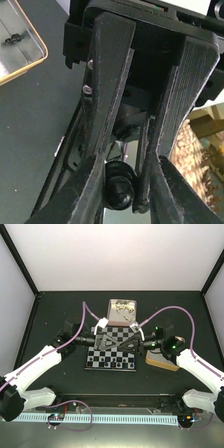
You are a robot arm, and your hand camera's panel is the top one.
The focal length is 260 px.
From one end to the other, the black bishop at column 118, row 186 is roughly 2 cm.
